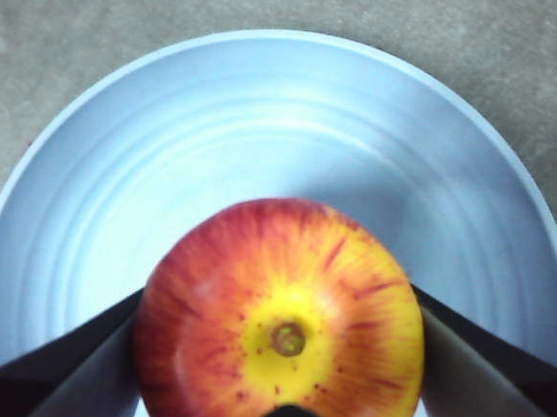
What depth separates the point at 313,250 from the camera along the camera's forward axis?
0.092 meters

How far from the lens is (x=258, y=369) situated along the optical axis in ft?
0.283

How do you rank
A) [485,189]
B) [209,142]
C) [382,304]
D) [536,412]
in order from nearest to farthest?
1. [536,412]
2. [382,304]
3. [485,189]
4. [209,142]

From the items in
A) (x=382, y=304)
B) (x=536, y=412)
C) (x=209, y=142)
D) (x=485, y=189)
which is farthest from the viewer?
(x=209, y=142)

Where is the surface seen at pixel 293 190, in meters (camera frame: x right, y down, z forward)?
(0.006, -0.007, 0.172)

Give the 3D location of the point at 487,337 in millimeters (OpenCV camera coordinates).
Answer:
(46, 29, 97)

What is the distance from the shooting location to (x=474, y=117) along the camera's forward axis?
0.146 metres

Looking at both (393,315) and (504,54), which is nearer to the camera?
(393,315)

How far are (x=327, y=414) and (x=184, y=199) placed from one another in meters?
0.112

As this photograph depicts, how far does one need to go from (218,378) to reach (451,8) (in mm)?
162

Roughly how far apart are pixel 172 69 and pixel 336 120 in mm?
65

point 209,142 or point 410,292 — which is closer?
point 410,292

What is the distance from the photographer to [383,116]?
167 mm

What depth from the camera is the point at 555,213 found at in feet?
0.524

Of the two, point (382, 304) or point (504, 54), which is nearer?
point (382, 304)

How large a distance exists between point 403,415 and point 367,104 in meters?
0.114

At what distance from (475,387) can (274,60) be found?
0.125 metres

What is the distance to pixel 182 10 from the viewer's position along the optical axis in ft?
0.607

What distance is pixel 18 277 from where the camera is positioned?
0.547 feet

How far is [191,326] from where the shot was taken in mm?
89

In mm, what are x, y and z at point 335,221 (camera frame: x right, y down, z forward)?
(13, 3, 98)

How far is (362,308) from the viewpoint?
3.60 inches

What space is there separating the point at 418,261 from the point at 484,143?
48mm
